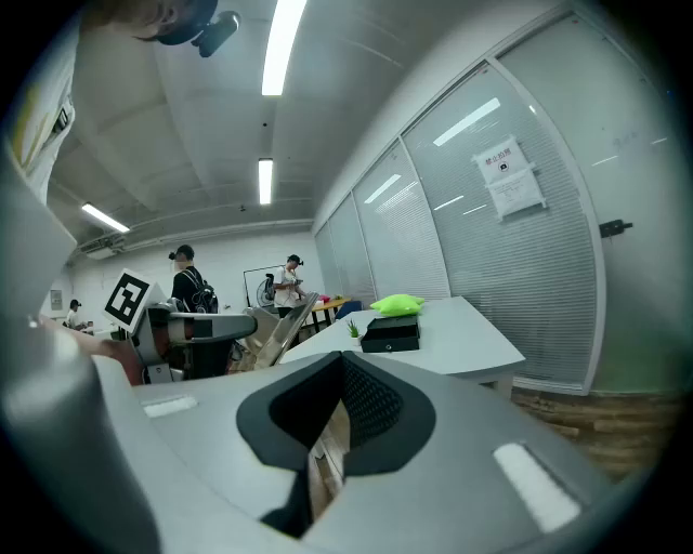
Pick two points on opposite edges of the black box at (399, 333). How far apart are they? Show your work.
Real size ≈ 25.1 cm
Opposite edges: (364, 337), (419, 331)
Apparent size = √((419 - 364)² + (337 - 331)²) = 55 px
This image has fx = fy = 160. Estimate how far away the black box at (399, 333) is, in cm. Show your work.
Distance = focal length × real size / apparent size = 160 × 25.1 / 55 = 73.0 cm
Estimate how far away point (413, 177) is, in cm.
132.7
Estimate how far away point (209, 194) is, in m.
2.713
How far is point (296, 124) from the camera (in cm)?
190.2
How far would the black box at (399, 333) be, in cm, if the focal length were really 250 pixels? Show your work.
Distance = focal length × real size / apparent size = 250 × 25.1 / 55 = 114.1 cm
